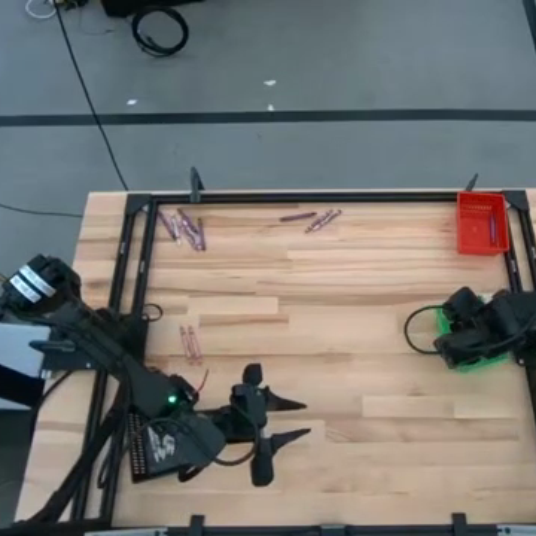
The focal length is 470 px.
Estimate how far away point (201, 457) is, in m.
0.64
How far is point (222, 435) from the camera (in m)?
0.72
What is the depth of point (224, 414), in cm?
73.2
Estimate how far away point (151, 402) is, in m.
0.70
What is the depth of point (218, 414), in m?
0.73
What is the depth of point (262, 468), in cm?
70.2
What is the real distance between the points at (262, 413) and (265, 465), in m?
0.08
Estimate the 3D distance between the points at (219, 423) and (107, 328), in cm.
32.0
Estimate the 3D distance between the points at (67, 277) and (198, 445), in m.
0.30
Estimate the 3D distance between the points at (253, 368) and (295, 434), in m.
0.12
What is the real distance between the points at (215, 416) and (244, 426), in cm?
6.8
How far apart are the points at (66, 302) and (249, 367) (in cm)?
29.2
